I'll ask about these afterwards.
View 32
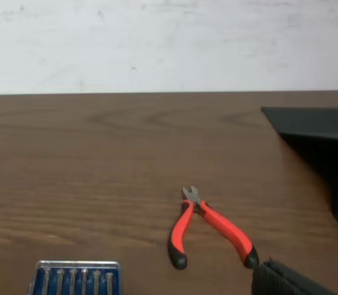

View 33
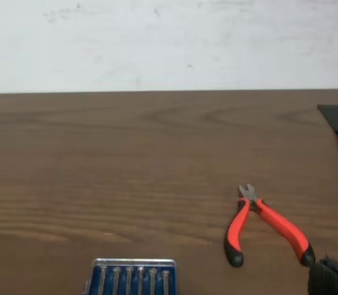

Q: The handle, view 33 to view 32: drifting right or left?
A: Left
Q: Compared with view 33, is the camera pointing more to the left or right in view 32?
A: Right
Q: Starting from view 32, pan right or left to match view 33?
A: Left
